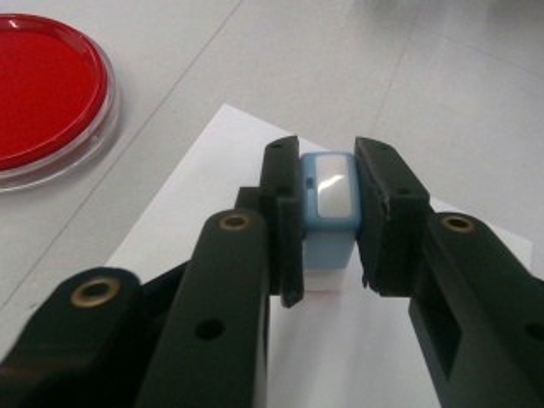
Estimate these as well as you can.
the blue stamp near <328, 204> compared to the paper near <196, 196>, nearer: blue stamp
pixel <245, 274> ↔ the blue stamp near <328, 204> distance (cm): 4.2
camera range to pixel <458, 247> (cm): 6.8
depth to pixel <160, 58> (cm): 18.0
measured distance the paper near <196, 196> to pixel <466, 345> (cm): 11.3
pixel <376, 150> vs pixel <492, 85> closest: pixel <376, 150>
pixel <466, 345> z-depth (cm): 5.9
